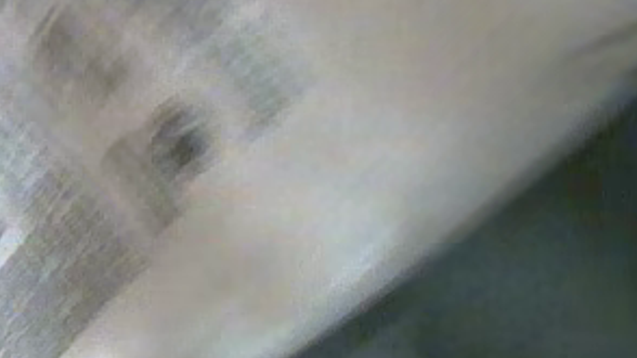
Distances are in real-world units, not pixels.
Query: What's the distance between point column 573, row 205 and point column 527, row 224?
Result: 7 millimetres
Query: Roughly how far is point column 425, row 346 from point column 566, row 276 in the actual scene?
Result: 28 millimetres
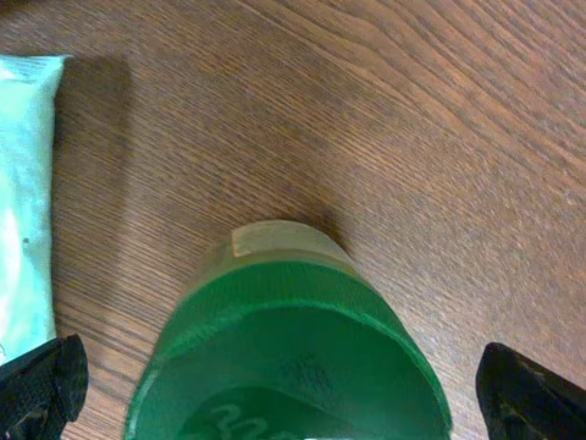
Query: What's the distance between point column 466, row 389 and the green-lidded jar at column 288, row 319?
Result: 139 millimetres
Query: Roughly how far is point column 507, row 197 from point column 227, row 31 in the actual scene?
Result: 127 millimetres
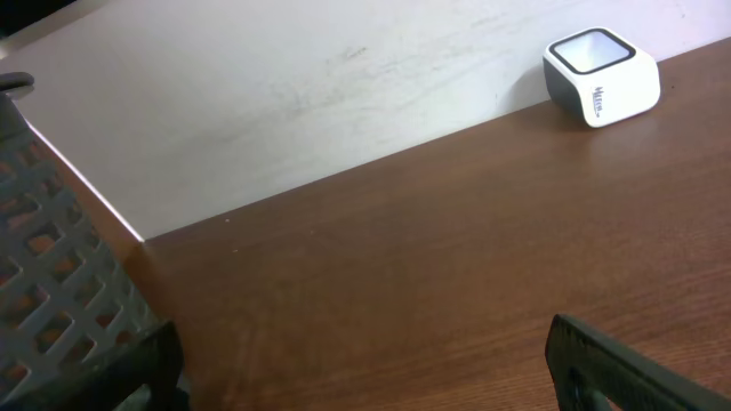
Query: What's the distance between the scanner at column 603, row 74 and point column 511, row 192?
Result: 187 millimetres
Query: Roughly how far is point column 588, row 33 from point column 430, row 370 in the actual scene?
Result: 489 millimetres
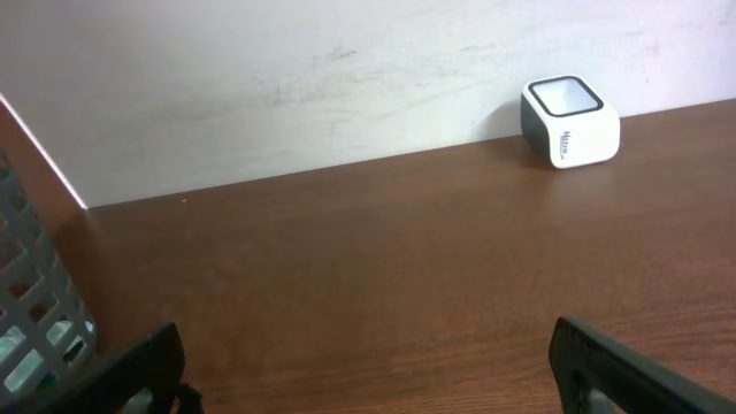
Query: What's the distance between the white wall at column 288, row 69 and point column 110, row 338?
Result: 420 millimetres
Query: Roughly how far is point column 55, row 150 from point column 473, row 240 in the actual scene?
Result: 713 millimetres
